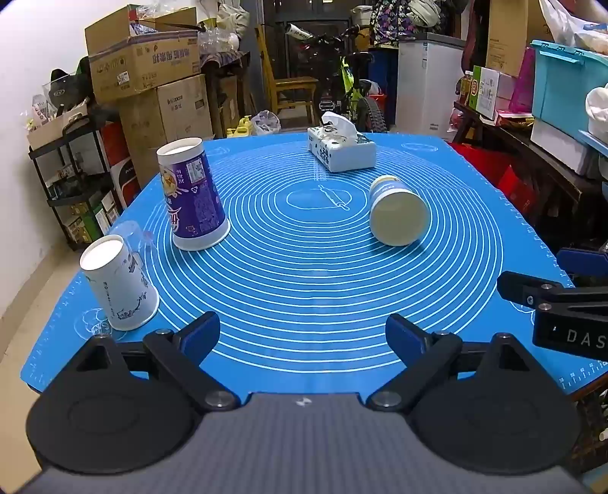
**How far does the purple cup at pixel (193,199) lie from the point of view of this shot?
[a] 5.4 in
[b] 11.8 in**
b

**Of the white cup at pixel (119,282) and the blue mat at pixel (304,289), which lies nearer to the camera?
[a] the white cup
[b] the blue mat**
a

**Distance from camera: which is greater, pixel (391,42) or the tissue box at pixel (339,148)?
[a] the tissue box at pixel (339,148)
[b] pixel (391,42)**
b

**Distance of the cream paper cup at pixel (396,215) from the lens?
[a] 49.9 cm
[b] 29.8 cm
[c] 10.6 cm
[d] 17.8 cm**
b

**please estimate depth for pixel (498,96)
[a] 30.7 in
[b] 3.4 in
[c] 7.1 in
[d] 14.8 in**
a

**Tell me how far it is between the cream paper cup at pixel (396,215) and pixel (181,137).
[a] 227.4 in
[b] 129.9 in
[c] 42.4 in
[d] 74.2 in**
c

